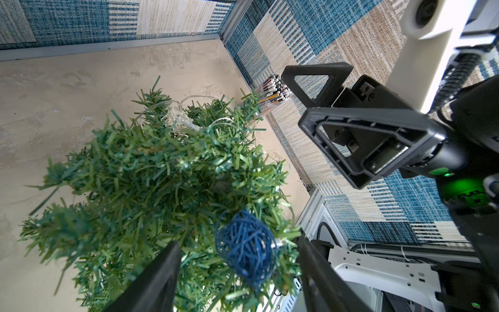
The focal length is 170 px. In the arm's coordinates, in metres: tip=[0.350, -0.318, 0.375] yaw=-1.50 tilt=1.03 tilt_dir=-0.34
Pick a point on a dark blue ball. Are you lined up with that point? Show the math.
Dark blue ball: pixel (246, 253)
Spot straight below the gripper: (241, 250)
Error right in the picture ≈ -0.001 m
Error up in the picture ≈ -0.001 m
Picture right, in the arm's axes = (cos(yaw), sin(yaw)) = (cos(-1.50), sin(-1.50)) = (0.071, -0.997)
Picture up, in the arm's axes = (-sin(yaw), cos(yaw)) = (0.997, 0.071)
Move = error right × picture right + error up × picture up = -0.001 × (0.071, -0.997) + (-0.001) × (0.997, 0.071) = (-0.001, 0.001) m
Goal = tip + move = (0.350, -0.318) + (-0.001, 0.001) = (0.349, -0.317) m
Distance to move = √((-0.001)² + 0.001²) = 0.001 m
Lined up (within 0.02 m)? 0.001 < 0.02, so yes
